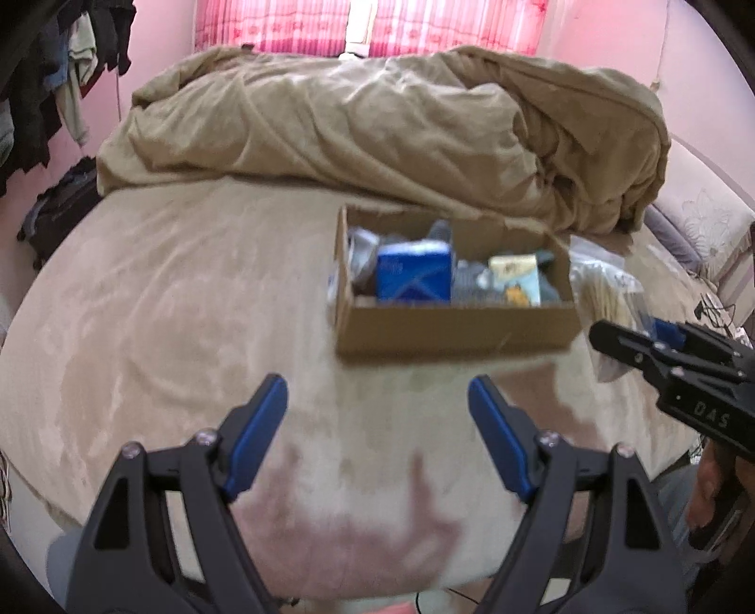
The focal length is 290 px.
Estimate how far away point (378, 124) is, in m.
0.36
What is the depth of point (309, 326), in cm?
24.3
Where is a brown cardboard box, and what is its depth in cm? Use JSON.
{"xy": [454, 330], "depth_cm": 21.0}
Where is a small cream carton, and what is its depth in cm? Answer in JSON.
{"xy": [516, 279], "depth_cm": 24.0}
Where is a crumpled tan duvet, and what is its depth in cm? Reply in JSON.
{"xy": [378, 132], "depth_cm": 36.0}
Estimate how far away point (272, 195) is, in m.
0.39
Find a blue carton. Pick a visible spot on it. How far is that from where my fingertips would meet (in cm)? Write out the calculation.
Where the fingertips would meet: at (374, 381), depth ≈ 13.1 cm
Blue carton: at (414, 277), depth ≈ 21.0 cm
Forward = object depth − fingertip depth = 21.0 − 13.1 = 7.9 cm
Right of the fingertips ≈ 2.8 cm
Down from the fingertips ≈ -5.5 cm
Straight-line distance = √(forward² + right² + down²) = √(7.9² + 2.8² + (-5.5)²) = 10.0 cm
